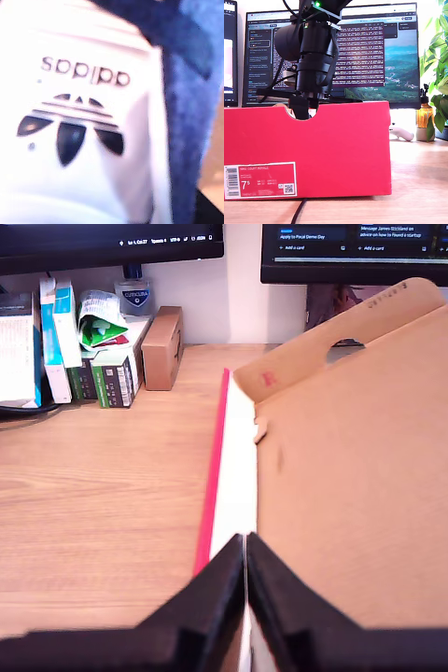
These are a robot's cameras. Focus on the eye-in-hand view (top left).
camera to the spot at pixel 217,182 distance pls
17.0 cm
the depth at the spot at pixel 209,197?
17.3 cm
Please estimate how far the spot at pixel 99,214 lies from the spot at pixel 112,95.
2.3 cm
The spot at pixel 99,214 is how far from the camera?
8.3 cm
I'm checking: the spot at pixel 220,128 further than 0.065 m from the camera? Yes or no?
yes
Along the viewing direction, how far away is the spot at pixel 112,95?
8.0 cm
